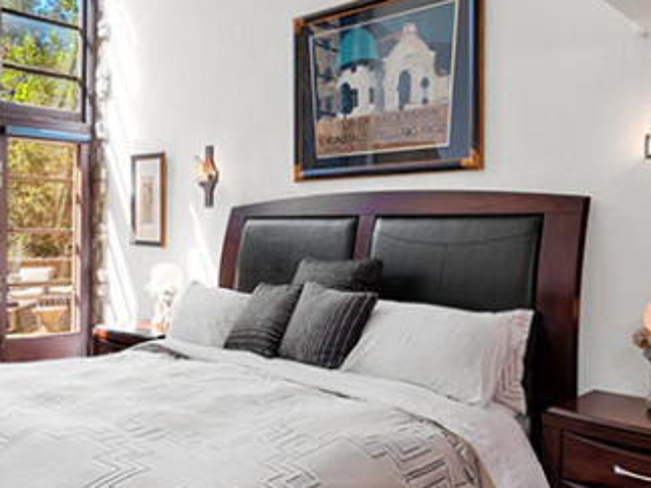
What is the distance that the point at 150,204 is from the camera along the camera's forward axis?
204 inches

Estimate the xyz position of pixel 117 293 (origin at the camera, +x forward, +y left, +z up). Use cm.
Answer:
(542, 152, -38)

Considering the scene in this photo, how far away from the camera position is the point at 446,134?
141 inches

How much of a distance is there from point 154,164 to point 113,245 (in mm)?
746

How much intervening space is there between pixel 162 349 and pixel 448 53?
1.90m

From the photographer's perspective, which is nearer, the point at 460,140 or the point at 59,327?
the point at 460,140

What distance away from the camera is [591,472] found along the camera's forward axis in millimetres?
2435

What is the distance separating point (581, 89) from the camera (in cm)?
318

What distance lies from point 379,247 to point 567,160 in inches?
35.8

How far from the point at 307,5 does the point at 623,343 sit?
8.03 ft

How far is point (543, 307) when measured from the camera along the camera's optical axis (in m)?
3.07

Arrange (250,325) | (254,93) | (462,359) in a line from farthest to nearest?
(254,93) > (250,325) > (462,359)

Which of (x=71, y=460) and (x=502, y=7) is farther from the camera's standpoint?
(x=502, y=7)

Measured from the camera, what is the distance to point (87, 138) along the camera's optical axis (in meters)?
5.53

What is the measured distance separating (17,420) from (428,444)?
123 cm

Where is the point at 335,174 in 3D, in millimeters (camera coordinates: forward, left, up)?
(4038, -40, 347)

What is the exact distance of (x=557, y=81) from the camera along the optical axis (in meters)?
3.25

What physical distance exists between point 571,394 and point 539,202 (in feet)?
2.58

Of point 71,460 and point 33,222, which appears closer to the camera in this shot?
point 71,460

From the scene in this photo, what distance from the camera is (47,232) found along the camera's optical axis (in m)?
5.36

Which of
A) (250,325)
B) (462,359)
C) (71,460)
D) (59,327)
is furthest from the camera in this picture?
(59,327)

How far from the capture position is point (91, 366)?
3092mm

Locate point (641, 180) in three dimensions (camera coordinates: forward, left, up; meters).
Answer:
(2.99, -1.20, 0.23)
